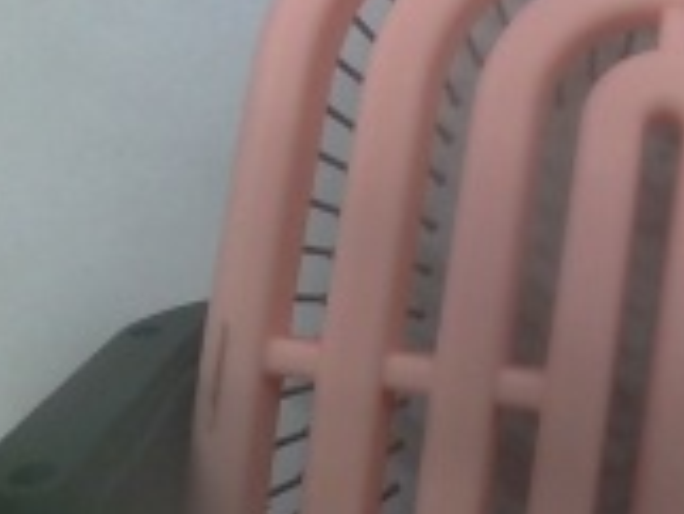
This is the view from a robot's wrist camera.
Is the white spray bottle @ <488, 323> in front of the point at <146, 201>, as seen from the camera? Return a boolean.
not visible

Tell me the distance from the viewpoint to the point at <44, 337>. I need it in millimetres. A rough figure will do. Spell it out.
one hundred twenty-nine millimetres

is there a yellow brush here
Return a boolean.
false

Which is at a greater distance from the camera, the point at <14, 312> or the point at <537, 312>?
the point at <14, 312>

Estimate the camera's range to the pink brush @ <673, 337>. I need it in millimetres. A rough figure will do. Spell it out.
sixty-five millimetres

